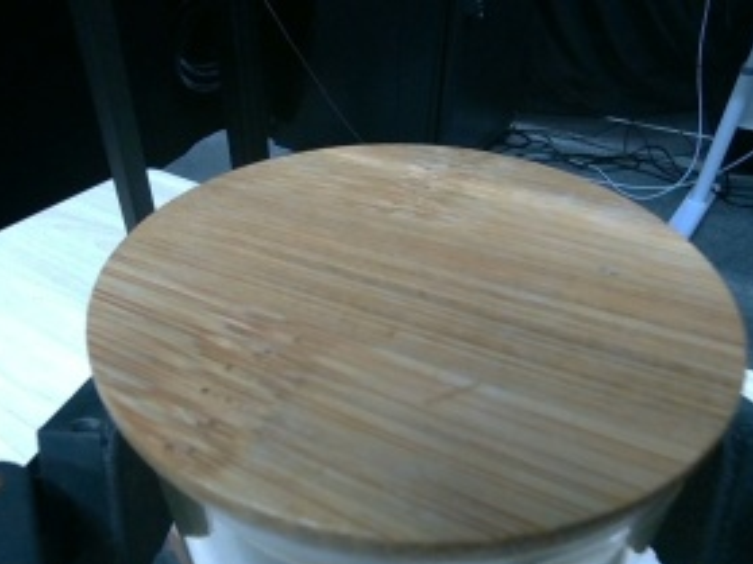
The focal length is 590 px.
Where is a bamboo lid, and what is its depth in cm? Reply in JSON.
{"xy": [416, 346], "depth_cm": 6.6}
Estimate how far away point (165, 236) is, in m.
0.084
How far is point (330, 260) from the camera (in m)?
0.079
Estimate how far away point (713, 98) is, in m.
1.754
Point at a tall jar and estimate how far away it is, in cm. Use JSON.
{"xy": [416, 406], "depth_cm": 5.9}
